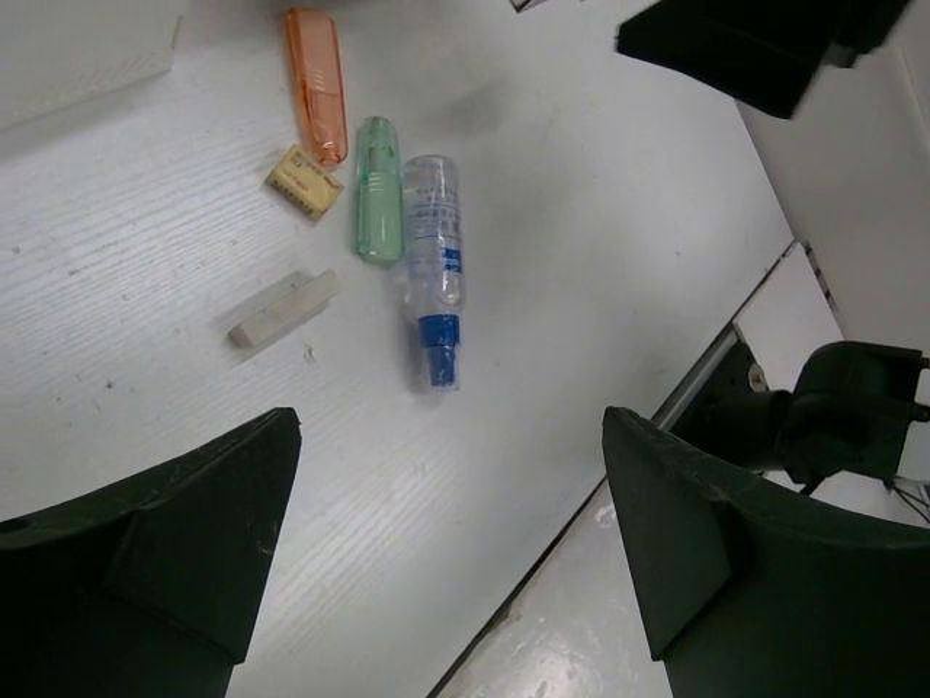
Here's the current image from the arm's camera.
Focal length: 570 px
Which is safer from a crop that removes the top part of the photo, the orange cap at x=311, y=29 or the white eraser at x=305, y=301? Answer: the white eraser
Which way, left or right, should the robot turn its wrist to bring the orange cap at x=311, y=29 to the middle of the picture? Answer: left
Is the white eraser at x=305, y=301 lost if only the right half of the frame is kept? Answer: yes
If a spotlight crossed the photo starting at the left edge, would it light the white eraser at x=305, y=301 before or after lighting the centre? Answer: before
